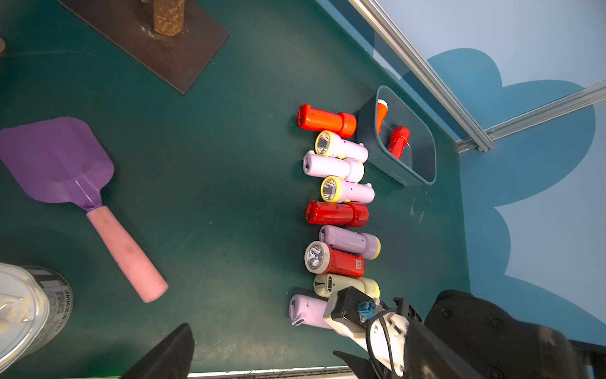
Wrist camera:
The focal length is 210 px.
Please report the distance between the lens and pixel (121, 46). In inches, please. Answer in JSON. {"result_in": 10.2}
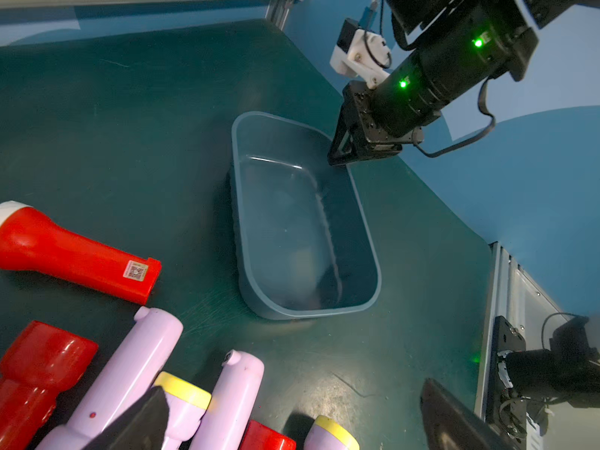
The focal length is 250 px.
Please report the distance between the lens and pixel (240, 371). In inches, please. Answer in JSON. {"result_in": 8.2}
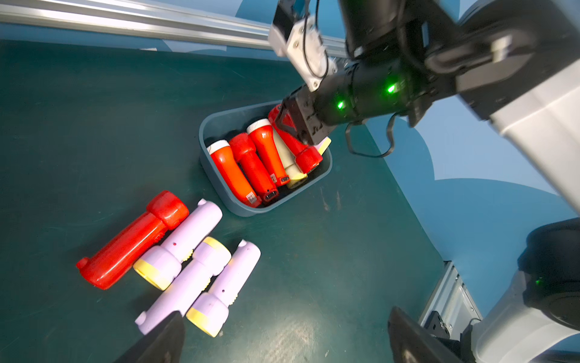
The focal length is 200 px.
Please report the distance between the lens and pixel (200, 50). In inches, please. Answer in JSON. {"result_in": 16.5}
